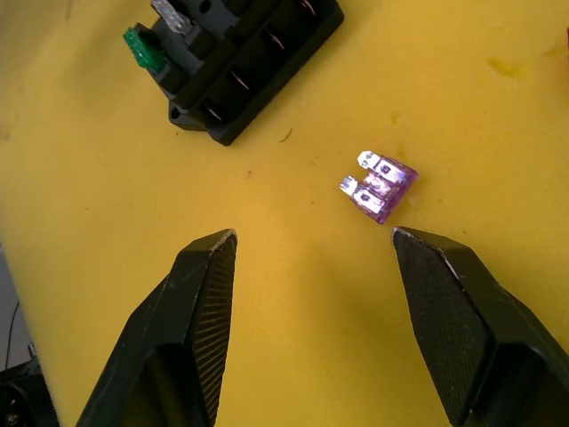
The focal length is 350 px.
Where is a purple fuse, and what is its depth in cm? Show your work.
Pixel: (389, 178)
Endpoints: (359, 206), (393, 160)
Size in the image = sqrt((393 - 359)**2 + (206 - 160)**2) = 57 px
Physical size ~ 1.7 cm
Distance = focal length * physical size / size in the image = 350 * 1.7 / 57 = 10.4 cm
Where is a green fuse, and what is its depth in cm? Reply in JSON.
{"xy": [148, 57], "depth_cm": 11.1}
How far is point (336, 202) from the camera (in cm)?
11.2
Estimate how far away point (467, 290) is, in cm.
6.7
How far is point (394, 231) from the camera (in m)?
0.098
